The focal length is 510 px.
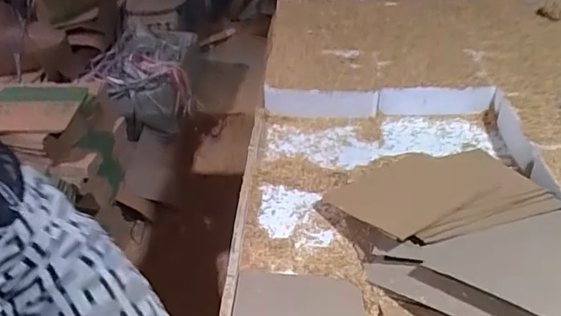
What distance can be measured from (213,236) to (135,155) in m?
0.455

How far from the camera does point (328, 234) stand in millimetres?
853

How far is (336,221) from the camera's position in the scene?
86.7cm

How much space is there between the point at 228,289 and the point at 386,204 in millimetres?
287

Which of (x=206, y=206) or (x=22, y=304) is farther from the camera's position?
(x=206, y=206)

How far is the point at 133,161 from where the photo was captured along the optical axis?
203.6cm

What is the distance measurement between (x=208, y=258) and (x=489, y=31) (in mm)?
1278

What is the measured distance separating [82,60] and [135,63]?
42.7 cm

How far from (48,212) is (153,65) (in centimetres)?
217.4

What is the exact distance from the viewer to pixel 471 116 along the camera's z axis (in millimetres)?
1114

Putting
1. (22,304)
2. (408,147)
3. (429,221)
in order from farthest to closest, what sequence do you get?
(408,147) > (429,221) > (22,304)

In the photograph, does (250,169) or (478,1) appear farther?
(478,1)

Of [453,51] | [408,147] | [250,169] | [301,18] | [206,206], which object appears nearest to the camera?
[250,169]

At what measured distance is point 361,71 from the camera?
1.169 metres

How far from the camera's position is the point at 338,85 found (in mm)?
1096

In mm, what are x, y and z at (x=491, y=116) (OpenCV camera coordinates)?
(456, -90, 1095)

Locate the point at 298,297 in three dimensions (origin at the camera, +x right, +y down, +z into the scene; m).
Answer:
(0.026, 0.203, 0.737)

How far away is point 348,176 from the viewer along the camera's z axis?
954mm

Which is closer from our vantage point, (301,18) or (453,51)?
(453,51)

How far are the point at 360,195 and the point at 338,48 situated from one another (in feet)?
1.547

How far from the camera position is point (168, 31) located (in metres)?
2.759

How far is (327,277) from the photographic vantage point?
30.23 inches

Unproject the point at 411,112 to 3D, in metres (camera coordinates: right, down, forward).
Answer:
(0.289, -0.100, 1.119)
